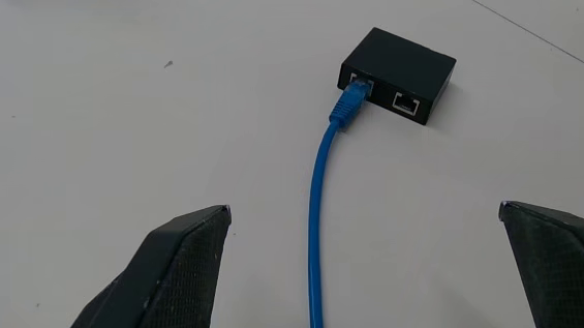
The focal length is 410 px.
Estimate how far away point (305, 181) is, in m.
0.20
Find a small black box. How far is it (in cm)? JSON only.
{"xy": [407, 73], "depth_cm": 22.6}
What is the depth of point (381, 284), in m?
0.16
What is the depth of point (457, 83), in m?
0.26
